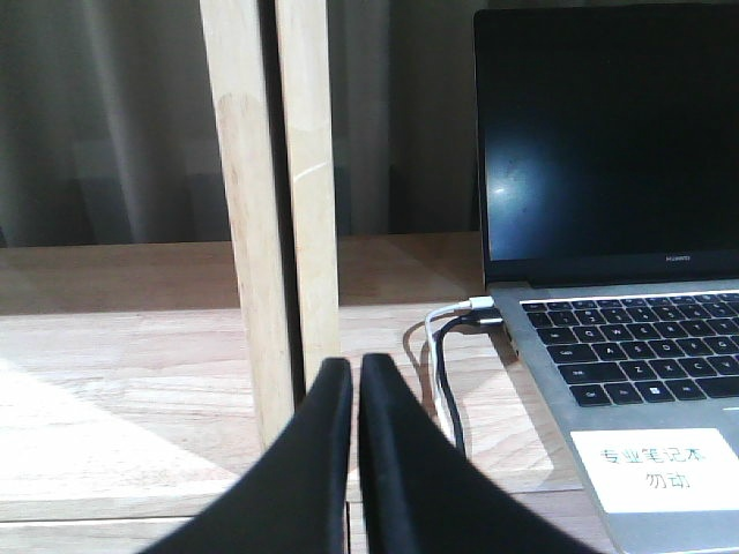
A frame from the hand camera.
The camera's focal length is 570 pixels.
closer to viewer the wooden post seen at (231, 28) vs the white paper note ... The wooden post.
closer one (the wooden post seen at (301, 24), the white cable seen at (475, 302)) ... The wooden post.
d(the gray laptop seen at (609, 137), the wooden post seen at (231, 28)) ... 0.346 meters.
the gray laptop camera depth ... 0.448 meters.
